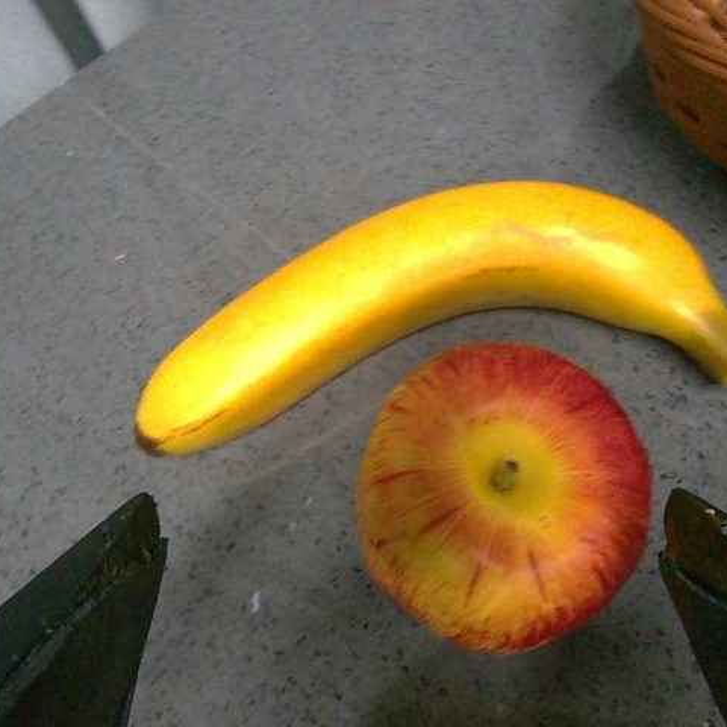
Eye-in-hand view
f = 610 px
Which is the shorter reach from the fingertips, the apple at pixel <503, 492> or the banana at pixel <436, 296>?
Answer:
The apple.
